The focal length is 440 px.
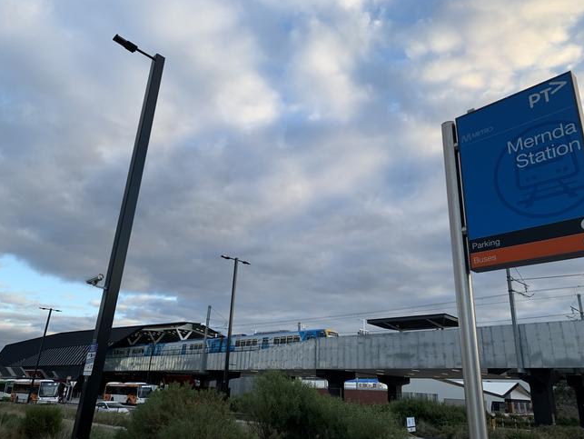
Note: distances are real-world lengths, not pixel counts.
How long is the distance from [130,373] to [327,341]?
4665 cm

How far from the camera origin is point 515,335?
2995cm

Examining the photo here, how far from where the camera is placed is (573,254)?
5195 millimetres

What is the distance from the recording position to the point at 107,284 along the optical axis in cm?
896

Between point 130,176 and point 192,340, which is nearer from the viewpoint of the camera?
point 130,176

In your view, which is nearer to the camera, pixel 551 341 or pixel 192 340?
pixel 551 341

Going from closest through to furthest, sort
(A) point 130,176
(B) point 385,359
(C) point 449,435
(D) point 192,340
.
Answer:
(A) point 130,176, (C) point 449,435, (B) point 385,359, (D) point 192,340

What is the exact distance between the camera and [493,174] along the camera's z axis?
610cm

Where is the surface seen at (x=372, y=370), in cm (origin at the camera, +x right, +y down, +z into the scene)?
(724, 1352, 3990)

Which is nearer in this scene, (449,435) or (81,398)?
(81,398)

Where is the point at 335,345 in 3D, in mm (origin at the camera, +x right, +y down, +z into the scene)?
(4054, 11756, 41422)

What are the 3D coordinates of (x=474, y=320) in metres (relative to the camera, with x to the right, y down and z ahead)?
(2.34, 1.30, 5.72)

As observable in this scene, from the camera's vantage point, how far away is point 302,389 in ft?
41.7

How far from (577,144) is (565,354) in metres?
28.4

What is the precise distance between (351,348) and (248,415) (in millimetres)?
29648

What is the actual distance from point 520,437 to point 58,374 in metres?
77.9

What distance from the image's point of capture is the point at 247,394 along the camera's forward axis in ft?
40.8

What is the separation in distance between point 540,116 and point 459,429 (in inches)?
912

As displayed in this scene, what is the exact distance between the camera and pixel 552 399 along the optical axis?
32.5 metres

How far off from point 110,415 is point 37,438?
1452 cm

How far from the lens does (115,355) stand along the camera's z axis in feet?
235

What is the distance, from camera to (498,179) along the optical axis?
19.8 ft

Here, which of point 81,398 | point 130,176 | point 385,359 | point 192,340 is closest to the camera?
point 81,398
